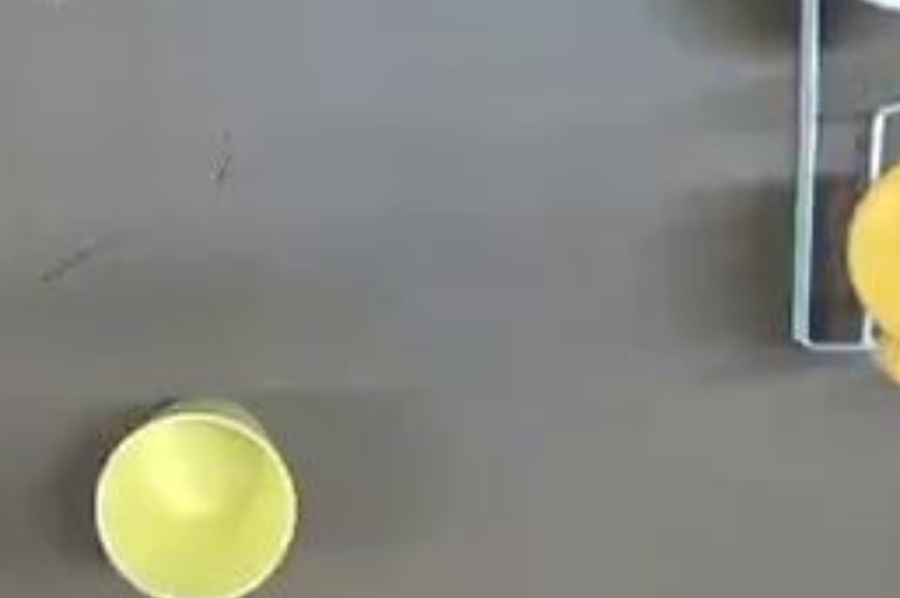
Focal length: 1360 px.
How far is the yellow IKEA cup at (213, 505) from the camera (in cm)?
53.3
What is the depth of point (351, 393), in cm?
59.3
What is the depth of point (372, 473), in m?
0.598
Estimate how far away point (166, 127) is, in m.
0.576
